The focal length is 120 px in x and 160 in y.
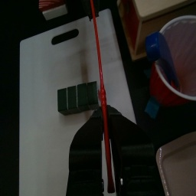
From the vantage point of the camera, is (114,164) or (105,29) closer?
(114,164)

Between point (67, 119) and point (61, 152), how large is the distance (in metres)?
0.05

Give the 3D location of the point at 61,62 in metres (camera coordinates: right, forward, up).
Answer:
(-0.089, 0.286, 0.064)

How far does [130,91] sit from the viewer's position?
0.25 metres

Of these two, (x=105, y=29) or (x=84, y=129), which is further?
(x=105, y=29)

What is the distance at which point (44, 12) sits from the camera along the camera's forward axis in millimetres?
309

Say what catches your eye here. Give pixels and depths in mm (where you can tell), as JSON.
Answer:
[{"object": "roll", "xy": [80, 98], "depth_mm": 228}, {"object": "blade", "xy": [100, 69]}]

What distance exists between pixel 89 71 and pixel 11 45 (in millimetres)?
225

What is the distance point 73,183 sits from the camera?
0.221 feet

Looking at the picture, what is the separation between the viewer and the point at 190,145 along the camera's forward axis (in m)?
0.21

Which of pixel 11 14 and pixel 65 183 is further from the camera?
pixel 11 14

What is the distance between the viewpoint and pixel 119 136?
82 millimetres

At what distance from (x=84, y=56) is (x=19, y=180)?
0.24 metres

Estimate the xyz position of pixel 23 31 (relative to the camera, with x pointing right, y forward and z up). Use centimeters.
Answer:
(-20.5, 32.2, 13.7)

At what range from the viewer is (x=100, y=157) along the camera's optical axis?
2.81 inches

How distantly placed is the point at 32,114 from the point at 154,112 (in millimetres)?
259

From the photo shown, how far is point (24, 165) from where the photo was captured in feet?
0.80

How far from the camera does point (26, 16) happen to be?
0.33 metres
